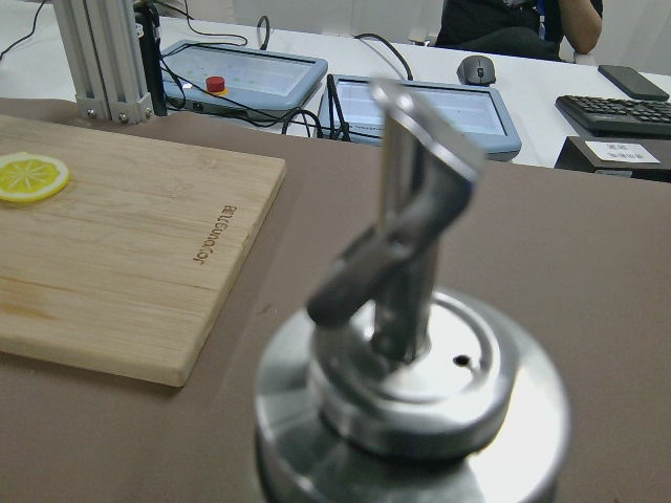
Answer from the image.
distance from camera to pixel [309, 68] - 0.85 m
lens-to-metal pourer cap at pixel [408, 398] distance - 0.16 m
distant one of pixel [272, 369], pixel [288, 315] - pixel [288, 315]
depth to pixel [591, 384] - 0.30 m
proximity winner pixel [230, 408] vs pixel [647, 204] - pixel [230, 408]
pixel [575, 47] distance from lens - 1.50 m
